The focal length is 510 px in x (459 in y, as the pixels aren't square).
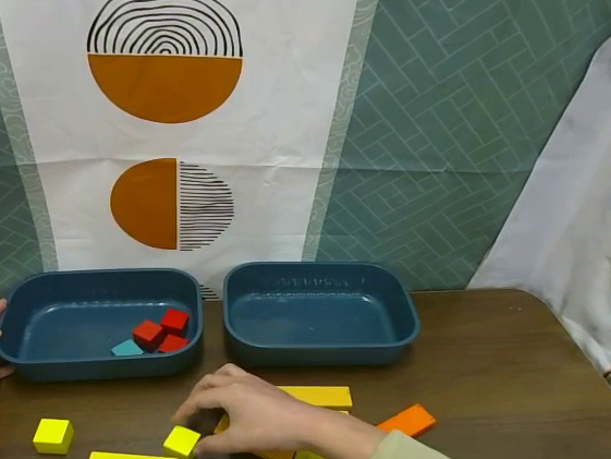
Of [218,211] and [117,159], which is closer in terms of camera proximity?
[117,159]

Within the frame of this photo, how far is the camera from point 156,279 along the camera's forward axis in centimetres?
70.2

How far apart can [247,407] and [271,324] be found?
0.210 m

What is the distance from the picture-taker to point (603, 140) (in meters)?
0.695

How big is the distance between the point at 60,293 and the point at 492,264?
61.7 cm

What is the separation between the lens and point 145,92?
0.534 meters

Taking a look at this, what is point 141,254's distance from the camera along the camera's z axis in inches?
26.08

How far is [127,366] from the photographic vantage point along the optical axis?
23.03 inches

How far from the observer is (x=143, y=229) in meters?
0.643

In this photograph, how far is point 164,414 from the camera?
56.2cm

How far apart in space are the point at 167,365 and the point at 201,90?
35.3 centimetres

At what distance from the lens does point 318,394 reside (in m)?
0.591

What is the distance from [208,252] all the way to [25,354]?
27.3 cm

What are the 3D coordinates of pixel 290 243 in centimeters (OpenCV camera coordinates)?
(-2.2, 2.2, 70.7)

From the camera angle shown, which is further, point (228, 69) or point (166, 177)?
point (166, 177)

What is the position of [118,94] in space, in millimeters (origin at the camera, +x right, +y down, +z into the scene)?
(-194, -155, 529)

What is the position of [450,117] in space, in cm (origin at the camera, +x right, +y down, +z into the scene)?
(16.0, -13.8, 61.9)

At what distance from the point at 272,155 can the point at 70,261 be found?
30.9 cm

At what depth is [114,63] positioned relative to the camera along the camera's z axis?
507mm

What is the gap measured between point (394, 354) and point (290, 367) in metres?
0.134
